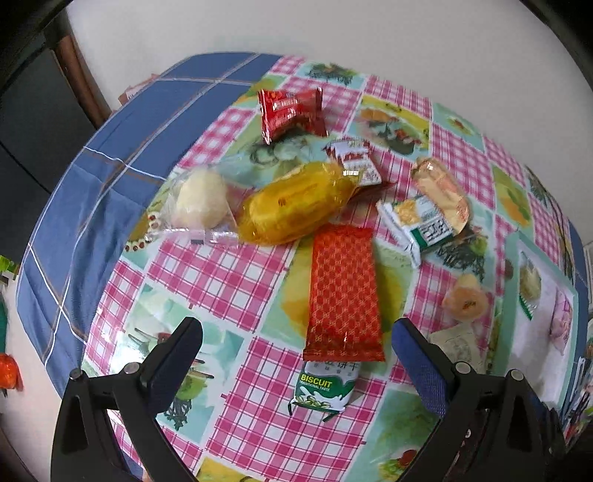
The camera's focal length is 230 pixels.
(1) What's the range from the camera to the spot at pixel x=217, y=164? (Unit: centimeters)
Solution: I'd say 23.1 centimeters.
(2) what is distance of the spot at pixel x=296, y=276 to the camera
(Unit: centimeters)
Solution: Close to 19.3 centimeters.
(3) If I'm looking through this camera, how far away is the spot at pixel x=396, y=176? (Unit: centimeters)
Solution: The camera is 23.5 centimeters from the spot at pixel x=396, y=176.
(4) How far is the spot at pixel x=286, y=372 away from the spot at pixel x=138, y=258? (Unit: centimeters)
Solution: About 17.9 centimeters, straight-line.
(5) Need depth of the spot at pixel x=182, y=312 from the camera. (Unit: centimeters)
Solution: Roughly 17.8 centimeters from the viewpoint.
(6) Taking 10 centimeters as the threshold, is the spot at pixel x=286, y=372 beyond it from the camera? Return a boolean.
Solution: True
